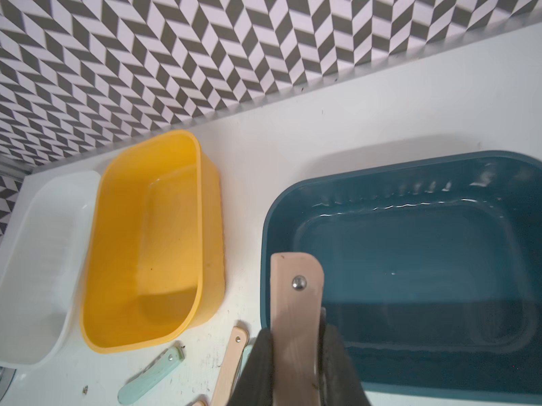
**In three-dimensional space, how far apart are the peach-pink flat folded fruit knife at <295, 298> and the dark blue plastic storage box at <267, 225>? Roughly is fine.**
150 millimetres

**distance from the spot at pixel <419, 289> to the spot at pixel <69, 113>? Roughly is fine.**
596 millimetres

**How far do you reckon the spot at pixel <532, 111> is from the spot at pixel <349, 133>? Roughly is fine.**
185 millimetres

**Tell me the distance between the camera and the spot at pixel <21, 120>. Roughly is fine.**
436 millimetres

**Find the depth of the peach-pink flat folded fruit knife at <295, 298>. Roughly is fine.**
83 millimetres

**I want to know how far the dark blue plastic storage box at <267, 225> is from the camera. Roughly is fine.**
232 millimetres

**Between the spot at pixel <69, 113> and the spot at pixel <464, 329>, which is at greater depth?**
The spot at pixel <69, 113>

